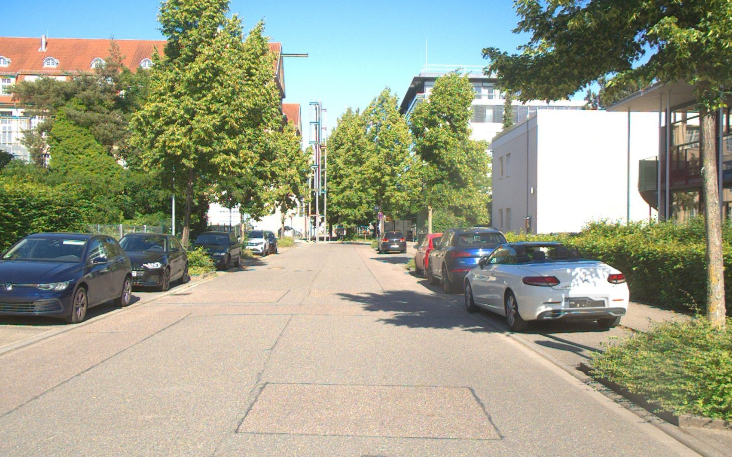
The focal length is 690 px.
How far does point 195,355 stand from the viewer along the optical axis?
29.1 ft

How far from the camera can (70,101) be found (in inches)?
1436

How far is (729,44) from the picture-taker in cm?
623

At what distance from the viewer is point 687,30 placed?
6323 mm

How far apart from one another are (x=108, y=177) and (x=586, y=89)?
101 feet

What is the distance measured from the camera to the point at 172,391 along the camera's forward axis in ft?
22.5

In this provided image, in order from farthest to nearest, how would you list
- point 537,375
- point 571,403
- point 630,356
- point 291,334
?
1. point 291,334
2. point 537,375
3. point 630,356
4. point 571,403

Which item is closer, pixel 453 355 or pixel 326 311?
pixel 453 355

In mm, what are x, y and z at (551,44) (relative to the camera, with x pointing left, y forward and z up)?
(-2011, 7530, 1903)

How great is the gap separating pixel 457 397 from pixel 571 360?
8.68 feet

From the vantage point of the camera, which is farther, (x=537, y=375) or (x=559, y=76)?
(x=537, y=375)

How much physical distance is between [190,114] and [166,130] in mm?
1059

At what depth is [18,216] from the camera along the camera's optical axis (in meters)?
17.6

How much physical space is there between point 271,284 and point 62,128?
20.0 meters

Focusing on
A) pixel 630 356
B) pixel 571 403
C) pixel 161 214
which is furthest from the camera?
pixel 161 214

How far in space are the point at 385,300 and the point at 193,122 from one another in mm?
10299

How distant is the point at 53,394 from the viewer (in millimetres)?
6707

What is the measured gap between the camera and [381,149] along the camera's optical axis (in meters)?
61.2

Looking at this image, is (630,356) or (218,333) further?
(218,333)

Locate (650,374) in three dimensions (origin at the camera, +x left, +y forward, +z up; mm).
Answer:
(-2670, 6502, -1311)

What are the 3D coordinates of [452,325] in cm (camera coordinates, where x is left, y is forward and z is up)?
(-150, 1204, -161)

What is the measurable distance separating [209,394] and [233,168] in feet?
51.1

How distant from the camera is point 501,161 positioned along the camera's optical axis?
5151cm
